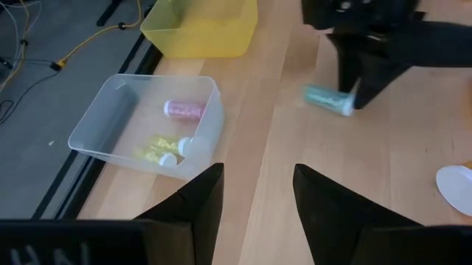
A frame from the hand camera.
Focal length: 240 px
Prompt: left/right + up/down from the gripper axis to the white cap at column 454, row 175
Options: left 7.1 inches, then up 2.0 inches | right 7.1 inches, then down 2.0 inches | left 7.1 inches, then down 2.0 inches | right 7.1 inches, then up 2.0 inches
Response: right 7.1 inches, then down 2.0 inches

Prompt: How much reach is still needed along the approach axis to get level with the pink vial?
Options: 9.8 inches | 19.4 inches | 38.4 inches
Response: 9.8 inches

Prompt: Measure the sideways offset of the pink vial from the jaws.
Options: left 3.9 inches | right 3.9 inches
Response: left 3.9 inches

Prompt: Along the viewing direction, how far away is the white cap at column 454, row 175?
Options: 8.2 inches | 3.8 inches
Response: 8.2 inches

